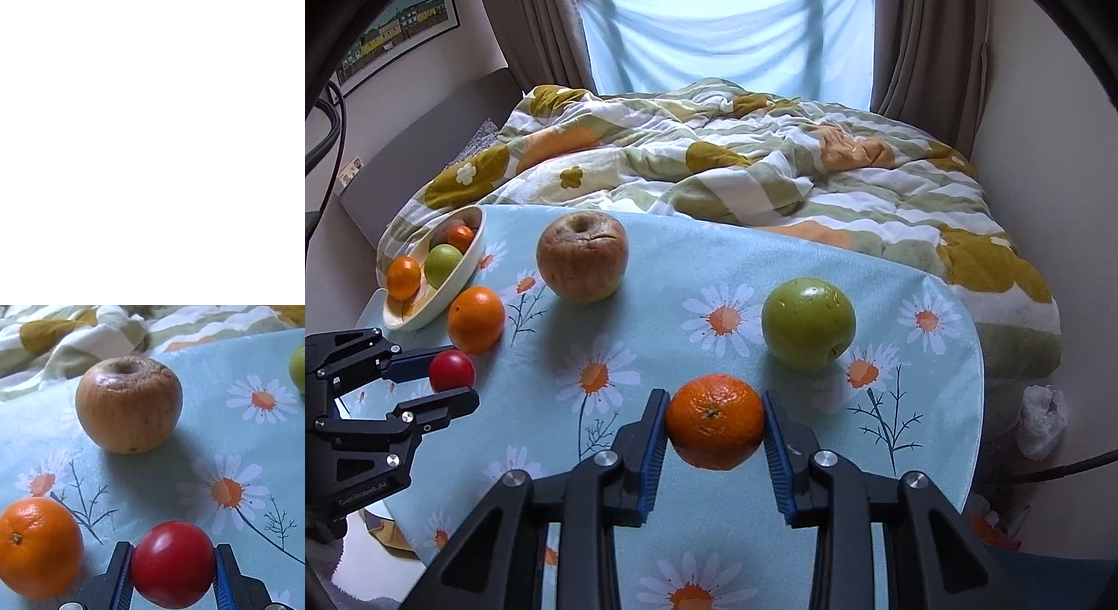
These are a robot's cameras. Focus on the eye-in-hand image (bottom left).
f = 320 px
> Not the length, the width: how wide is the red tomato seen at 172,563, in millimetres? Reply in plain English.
Approximately 30 millimeters.
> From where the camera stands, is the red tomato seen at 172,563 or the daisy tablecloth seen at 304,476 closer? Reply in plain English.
That would be the red tomato.
